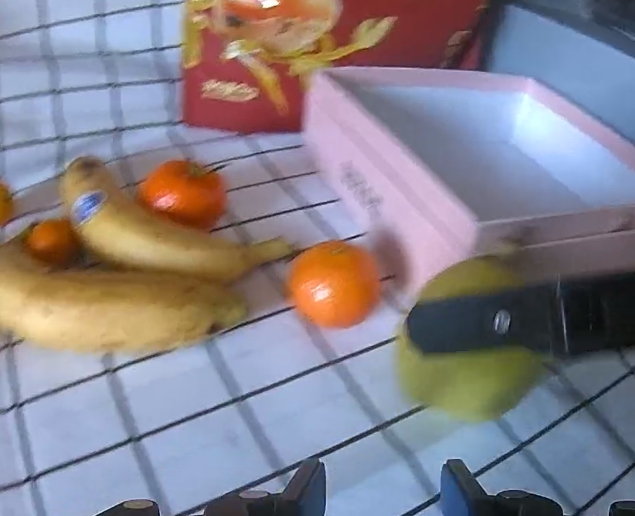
Prompt: depth from camera for the spot at (x=267, y=287)
[inches]
Response: 10.9 inches from the camera.

Prompt: Does the camera see the spot at (x=471, y=153) from a shorter distance than the spot at (x=333, y=216)?
Response: No

Prompt: From the camera's point of view, is the spot at (x=412, y=77) more than 8 inches away?
Response: Yes

Prompt: Estimate, in the real 3D scene, the distance from the spot at (x=342, y=285) to the spot at (x=103, y=43). [inches]
Response: Around 12.3 inches.

Prompt: Is the separation between the spot at (x=342, y=285) and the camera under 4.3 inches?
Response: No

